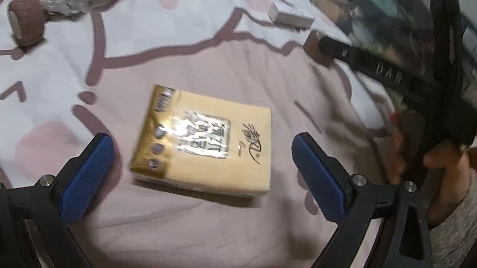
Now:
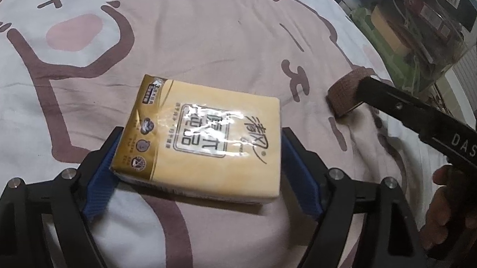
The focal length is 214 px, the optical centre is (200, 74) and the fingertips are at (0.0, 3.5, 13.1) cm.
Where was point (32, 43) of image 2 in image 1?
[2, 165]
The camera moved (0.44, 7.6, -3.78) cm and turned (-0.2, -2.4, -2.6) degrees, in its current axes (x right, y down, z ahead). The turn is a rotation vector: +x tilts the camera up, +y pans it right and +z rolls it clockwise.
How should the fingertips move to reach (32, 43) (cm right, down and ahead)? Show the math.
Same point in image 1: (2, 165)
Lens distortion: too large to triangulate
Depth by eye: about 12.5 cm
Right of the camera: about -13.0 cm
Down from the camera: about -2.4 cm
From the fingertips = (right, down, depth) - fingertips = (-13.0, -2.4, 12.5) - (0.0, 3.5, 13.1) = (-13.0, -5.9, -0.6) cm
Between the fingers? no
